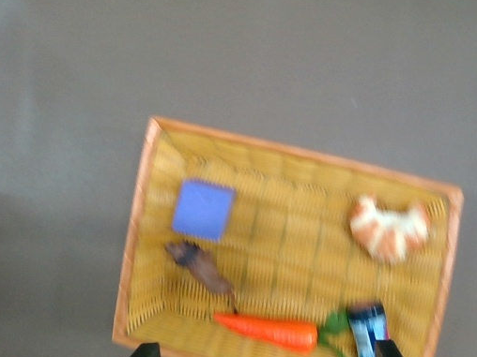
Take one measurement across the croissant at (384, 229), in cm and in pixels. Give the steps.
Real size ≈ 9.6 cm
Edges: (351, 224), (427, 237)
Apparent size = sqrt((427 - 351)^2 + (237 - 224)^2) = 77 px
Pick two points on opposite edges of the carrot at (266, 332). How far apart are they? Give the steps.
Real size ≈ 11.5 cm
Edges: (231, 329), (317, 338)
Apparent size = sqrt((317 - 231)^2 + (338 - 329)^2) = 86 px
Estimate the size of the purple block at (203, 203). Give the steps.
Real size ≈ 6.6 cm
Edges: (196, 236), (209, 183)
Apparent size = sqrt((209 - 196)^2 + (236 - 183)^2) = 55 px
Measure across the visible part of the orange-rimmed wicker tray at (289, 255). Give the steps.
Real size ≈ 39.4 cm
Edges: (129, 231), (445, 302)
Apparent size = sqrt((445 - 129)^2 + (302 - 231)^2) = 324 px
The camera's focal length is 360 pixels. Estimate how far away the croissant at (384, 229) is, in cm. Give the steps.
Distance = focal length * real size / apparent size = 360 * 9.6 / 77 = 44.9 cm
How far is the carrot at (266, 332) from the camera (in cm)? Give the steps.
Distance = focal length * real size / apparent size = 360 * 11.5 / 86 = 48.1 cm
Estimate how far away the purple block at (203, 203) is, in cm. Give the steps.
Distance = focal length * real size / apparent size = 360 * 6.6 / 55 = 43.2 cm
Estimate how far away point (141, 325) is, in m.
0.463
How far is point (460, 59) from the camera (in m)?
0.503
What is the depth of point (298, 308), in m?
0.504
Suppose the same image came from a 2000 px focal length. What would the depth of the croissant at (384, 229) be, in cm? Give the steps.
Distance = focal length * real size / apparent size = 2000 * 9.6 / 77 = 249.4 cm
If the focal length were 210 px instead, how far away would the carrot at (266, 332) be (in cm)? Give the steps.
Distance = focal length * real size / apparent size = 210 * 11.5 / 86 = 28.1 cm
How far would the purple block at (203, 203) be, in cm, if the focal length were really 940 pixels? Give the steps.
Distance = focal length * real size / apparent size = 940 * 6.6 / 55 = 112.8 cm
